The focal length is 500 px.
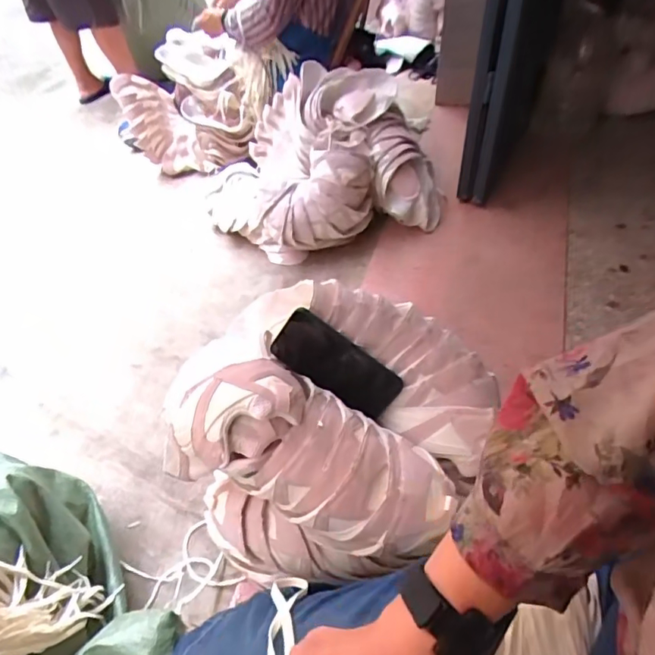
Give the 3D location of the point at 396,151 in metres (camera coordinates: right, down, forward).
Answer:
(0.200, -0.512, 1.473)

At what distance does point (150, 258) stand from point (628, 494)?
5.141ft

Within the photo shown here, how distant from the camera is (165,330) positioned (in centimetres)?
132.2

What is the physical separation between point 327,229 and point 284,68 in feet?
1.986

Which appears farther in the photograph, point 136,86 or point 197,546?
point 136,86

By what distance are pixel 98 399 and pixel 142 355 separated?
146mm

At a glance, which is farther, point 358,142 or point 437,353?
point 358,142

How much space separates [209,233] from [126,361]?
1.732 feet

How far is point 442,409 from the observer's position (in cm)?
63.3

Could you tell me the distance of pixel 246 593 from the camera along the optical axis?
0.839 meters

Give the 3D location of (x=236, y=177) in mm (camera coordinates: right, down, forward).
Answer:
(-276, -459, 1539)

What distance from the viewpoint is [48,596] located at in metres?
0.718

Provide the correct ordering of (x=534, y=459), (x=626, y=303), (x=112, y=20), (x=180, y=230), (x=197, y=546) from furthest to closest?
(x=112, y=20)
(x=180, y=230)
(x=626, y=303)
(x=197, y=546)
(x=534, y=459)

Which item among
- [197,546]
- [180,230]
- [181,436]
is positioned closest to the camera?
[181,436]

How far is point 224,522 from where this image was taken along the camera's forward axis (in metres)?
0.701

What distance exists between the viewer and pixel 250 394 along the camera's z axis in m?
0.552

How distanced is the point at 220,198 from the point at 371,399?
3.498ft

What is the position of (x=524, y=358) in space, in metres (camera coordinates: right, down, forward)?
(0.441, 0.069, 1.127)

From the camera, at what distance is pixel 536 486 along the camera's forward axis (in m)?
0.298

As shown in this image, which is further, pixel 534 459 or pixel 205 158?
pixel 205 158

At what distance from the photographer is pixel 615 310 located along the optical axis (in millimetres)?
1246

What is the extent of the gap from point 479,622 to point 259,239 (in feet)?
4.405

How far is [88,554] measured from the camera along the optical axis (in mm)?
804
